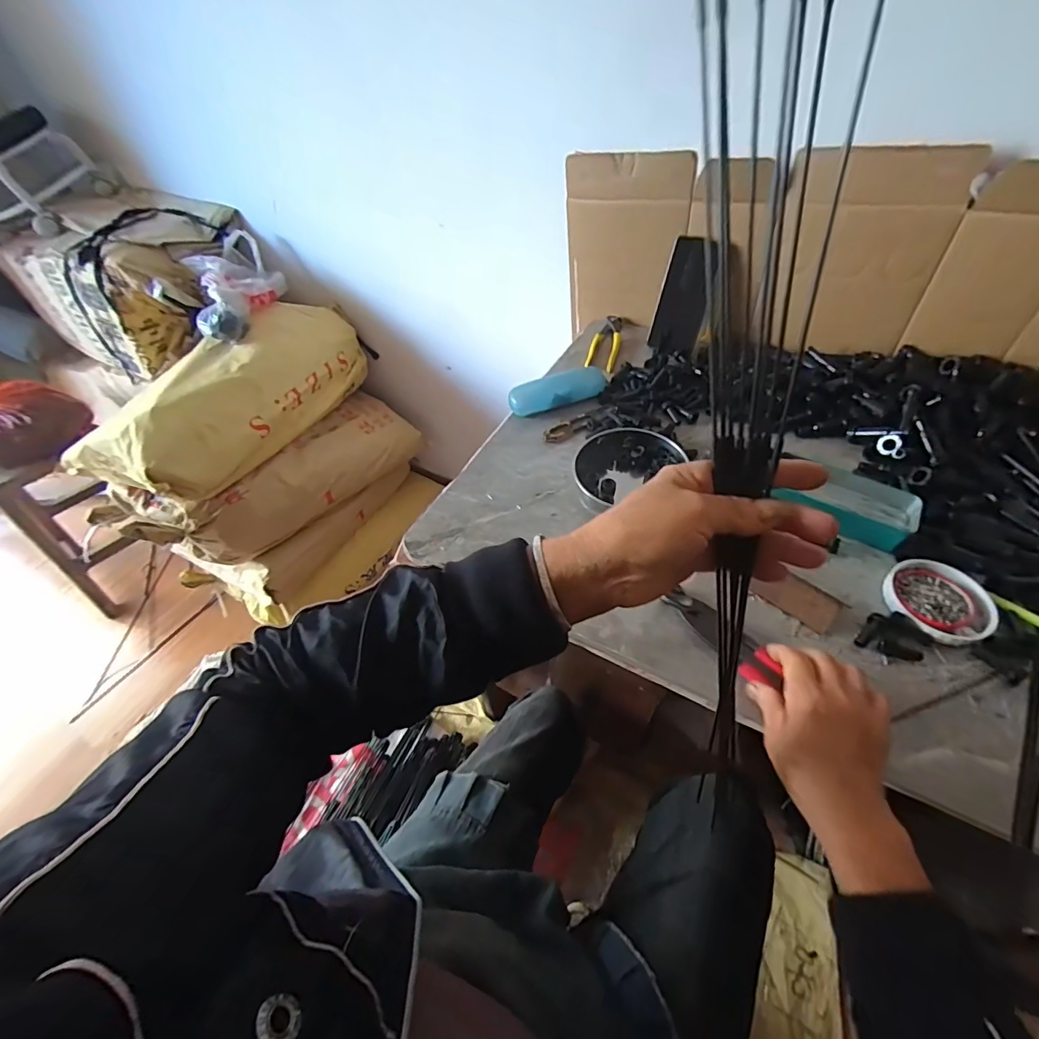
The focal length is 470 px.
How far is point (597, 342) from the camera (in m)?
0.795
